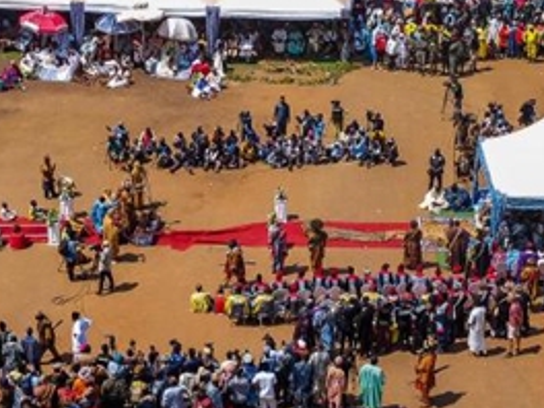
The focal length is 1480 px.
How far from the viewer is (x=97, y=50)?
35849 millimetres

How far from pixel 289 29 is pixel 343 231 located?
1050cm

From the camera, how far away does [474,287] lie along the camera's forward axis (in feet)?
78.9

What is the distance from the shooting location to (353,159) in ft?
101

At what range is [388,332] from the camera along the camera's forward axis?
23405mm

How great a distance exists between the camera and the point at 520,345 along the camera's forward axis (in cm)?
2374

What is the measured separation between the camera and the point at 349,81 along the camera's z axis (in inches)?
1392

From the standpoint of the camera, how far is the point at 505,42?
121ft

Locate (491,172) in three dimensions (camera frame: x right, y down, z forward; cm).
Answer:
(389, -57, 2617)

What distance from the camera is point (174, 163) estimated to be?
3035 centimetres

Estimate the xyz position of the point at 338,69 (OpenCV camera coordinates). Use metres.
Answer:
(1.64, -3.31, 36.17)

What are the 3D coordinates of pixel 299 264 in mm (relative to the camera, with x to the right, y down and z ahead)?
(494, 1080, 26288)

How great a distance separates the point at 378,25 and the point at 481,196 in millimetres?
9406

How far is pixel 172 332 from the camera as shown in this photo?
23963 mm

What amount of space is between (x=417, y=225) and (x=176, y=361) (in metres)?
6.59
